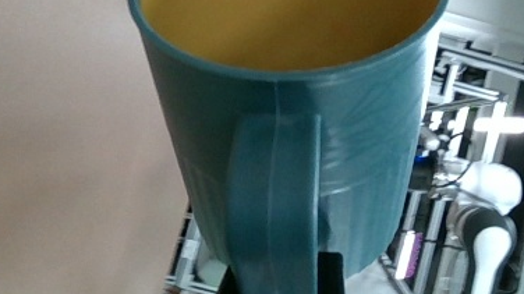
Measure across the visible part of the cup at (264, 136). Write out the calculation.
Real size ≈ 6.1 cm
Endpoints: (178, 163), (424, 87)
Size in pixels = sqrt((424 - 178)^2 + (163 - 87)^2) = 257 px
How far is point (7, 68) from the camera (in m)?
0.54
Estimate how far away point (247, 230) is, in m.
0.10
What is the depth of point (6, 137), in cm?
56.9
